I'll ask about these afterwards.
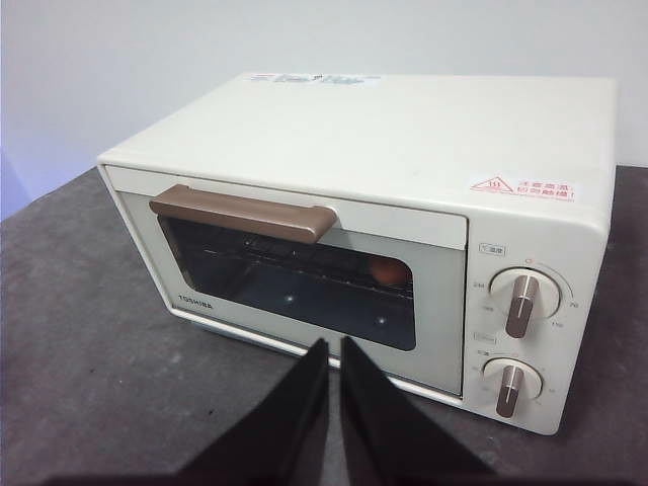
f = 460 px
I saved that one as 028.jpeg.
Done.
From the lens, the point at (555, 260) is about 23 cm away.
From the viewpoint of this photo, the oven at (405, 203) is 26 cm away.
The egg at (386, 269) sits 31 cm from the camera.
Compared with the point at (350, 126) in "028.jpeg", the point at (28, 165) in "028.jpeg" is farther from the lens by 78 cm.
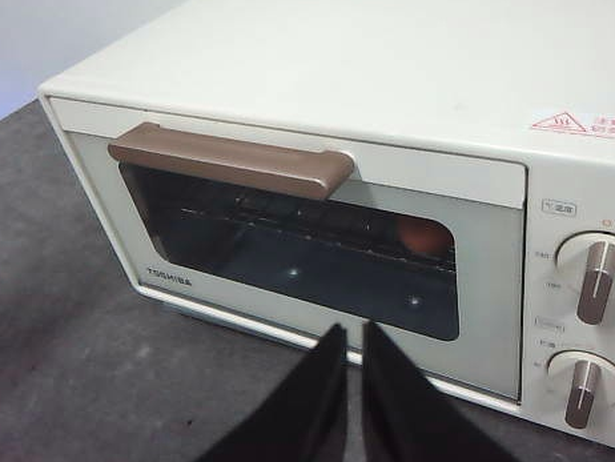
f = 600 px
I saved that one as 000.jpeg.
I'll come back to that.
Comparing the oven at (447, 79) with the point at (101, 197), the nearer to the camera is the oven at (447, 79).
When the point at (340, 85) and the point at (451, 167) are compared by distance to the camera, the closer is the point at (451, 167).
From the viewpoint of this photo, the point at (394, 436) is 8 cm away.
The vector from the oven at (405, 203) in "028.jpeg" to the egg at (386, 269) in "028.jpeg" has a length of 7 cm.
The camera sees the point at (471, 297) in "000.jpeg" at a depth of 30 cm.
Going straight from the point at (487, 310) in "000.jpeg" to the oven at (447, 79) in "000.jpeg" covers 12 cm.
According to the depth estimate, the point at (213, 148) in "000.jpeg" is 30 cm from the camera.
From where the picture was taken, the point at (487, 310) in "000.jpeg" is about 30 cm away.
